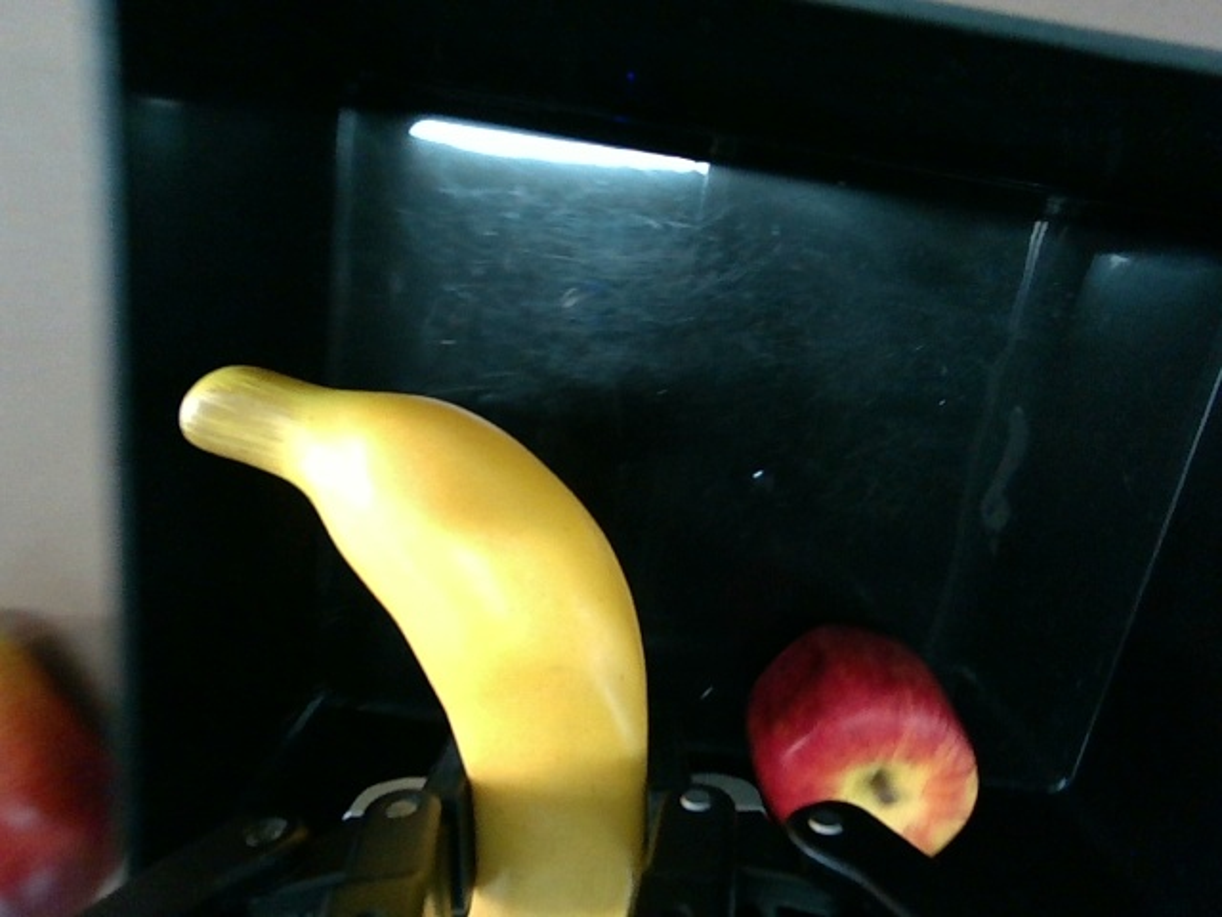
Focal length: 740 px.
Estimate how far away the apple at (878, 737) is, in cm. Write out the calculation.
Physical size ≈ 7.3 cm
Edges: (749, 706), (974, 760)
Apparent size = √((974 − 749)² + (760 − 706)²) = 231 px
Distance from the camera = focal length × physical size ÷ apparent size = 740 × 7.3 ÷ 231 = 23.4 cm
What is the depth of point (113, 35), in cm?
13.9
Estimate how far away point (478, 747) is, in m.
0.120
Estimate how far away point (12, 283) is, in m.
0.240
